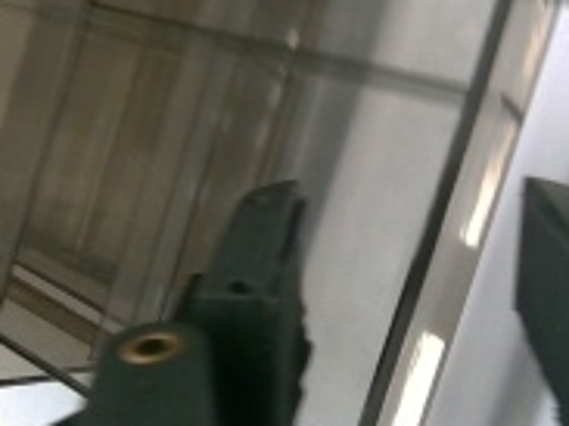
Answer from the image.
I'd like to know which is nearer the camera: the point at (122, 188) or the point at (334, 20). point at (122, 188)
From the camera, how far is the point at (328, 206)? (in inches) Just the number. 7.0
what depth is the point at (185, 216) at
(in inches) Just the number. 6.5
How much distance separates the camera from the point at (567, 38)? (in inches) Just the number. 5.8
